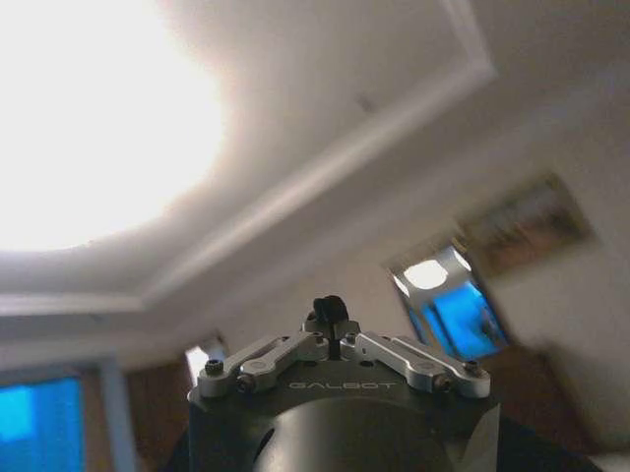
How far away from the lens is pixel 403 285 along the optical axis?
315.8 cm
